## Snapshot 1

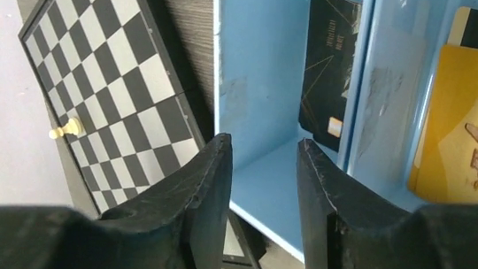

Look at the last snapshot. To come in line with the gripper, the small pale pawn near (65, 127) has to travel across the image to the right.
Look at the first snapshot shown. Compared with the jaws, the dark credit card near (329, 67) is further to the right in the image.
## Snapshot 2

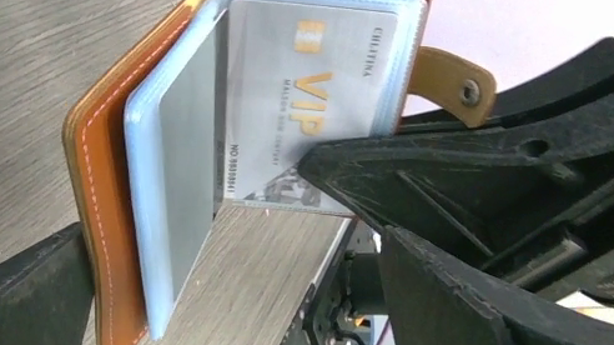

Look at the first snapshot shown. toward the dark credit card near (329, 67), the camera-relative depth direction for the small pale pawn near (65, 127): closer
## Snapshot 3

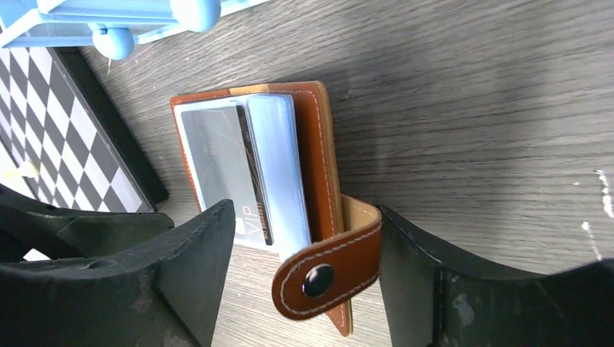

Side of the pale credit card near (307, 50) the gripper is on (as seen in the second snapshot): left
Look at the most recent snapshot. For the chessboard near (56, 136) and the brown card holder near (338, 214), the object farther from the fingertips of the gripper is the chessboard.
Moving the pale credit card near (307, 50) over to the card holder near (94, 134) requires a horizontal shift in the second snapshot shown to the left.
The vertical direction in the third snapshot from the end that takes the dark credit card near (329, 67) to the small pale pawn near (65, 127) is down.
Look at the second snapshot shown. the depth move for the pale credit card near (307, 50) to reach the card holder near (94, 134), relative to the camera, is closer
